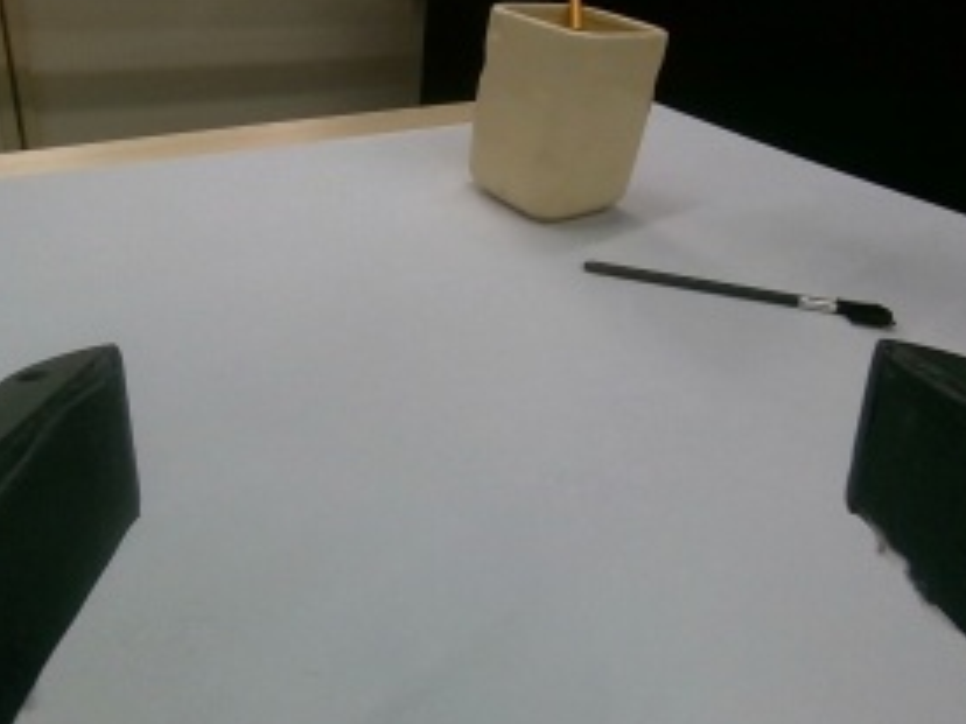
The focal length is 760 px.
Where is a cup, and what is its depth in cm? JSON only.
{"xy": [568, 78], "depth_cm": 40.2}
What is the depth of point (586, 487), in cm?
26.1
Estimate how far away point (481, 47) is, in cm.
137.8
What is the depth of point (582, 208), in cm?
45.4
